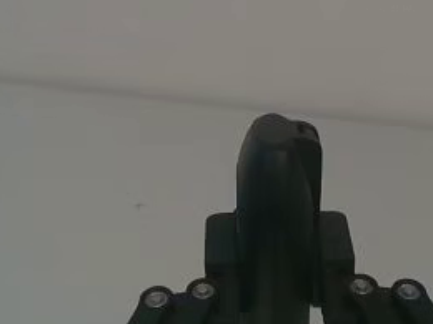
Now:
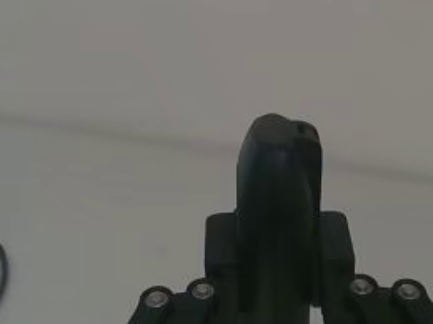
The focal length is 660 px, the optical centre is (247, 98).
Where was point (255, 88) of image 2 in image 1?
[234, 38]
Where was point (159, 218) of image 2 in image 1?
[133, 170]
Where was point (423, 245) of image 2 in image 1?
[406, 195]
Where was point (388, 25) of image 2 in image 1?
out of view
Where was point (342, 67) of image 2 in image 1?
[323, 15]
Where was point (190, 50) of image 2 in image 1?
out of view
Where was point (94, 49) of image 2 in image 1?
out of view
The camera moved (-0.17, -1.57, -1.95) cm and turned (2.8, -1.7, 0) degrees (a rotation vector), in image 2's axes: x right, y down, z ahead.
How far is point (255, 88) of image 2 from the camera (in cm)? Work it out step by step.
Match in image 1: (234, 38)
Lens distortion: small
Without the rotation = (234, 38) rotated by (-2.8, 1.7, 0) degrees = (254, 70)
Parallax in y = 70 - 88 = -18 px
Pixels from centre = 70 - 98 = -28 px
Depth = (focal length * move down - pixels from centre * move ahead) / parallax = (660 * (-1.57) - (-28) * (-1.95)) / (-18) = (-1036.2 - 54.6) / (-18) = -1090.8 / (-18) = 60.6 cm
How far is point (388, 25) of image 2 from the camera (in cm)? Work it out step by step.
Match in image 1: out of view, so can't triangulate
Depth: about 54.4 cm
